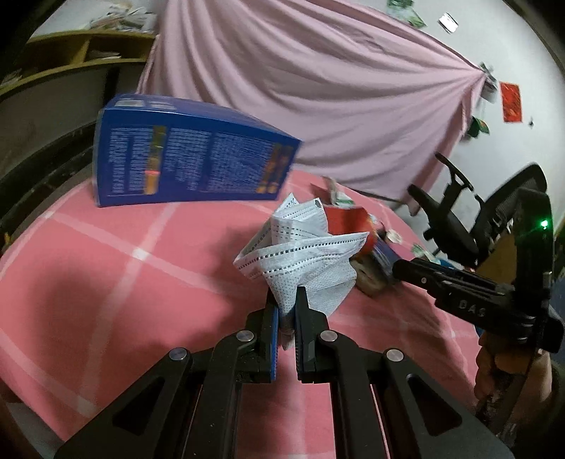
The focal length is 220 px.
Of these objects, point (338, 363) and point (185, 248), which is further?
point (185, 248)

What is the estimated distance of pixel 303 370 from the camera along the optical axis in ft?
0.21

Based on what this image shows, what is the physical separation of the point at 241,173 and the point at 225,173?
0.02m

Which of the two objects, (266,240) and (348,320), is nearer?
(266,240)

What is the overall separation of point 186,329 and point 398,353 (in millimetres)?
102

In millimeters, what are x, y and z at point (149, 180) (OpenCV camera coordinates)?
(-102, -44, 138)

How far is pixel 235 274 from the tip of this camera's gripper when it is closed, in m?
0.04

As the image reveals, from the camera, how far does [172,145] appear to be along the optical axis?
133mm

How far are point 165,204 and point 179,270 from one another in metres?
0.07

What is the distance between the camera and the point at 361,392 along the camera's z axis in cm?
4.6

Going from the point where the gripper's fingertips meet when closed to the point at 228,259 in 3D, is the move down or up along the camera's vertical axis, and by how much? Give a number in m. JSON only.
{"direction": "up", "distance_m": 0.019}

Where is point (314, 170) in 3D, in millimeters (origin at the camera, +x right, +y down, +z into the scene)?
(164, -365, 1112)

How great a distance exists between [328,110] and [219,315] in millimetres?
1067

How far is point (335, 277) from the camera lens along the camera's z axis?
13.7cm

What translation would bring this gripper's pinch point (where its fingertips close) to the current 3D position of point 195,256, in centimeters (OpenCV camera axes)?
(-6.0, -2.2, 1.0)

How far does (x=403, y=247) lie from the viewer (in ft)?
1.08

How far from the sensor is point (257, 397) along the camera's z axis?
0.09 meters

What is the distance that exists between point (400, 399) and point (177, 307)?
115 mm

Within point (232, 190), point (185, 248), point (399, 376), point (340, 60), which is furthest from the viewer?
point (340, 60)

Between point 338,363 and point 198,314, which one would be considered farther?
point 198,314

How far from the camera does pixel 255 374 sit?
0.06 meters

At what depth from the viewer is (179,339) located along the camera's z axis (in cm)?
9.6

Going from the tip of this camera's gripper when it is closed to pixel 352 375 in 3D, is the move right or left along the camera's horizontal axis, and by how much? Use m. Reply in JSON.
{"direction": "right", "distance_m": 0.021}

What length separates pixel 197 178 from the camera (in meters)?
0.16

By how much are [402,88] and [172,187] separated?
118.8 centimetres

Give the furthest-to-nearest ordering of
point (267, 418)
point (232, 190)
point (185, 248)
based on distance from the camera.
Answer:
point (232, 190)
point (185, 248)
point (267, 418)

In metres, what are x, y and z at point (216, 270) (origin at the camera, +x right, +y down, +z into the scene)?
(-0.045, 0.022, 0.140)
